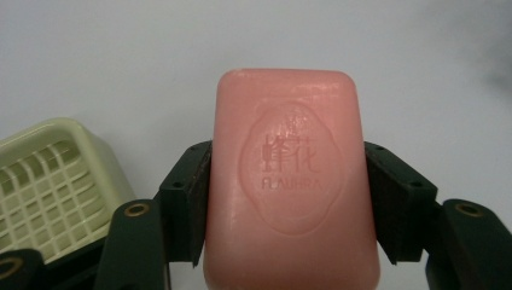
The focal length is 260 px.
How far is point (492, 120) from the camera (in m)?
0.202
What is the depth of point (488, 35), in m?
0.241
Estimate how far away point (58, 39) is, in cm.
23.1
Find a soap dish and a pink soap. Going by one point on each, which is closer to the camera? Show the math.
Soap dish: at (64, 186), depth ≈ 16.2 cm
Pink soap: at (290, 232), depth ≈ 6.9 cm
Comparison: 6.9 < 16.2
Answer: pink soap
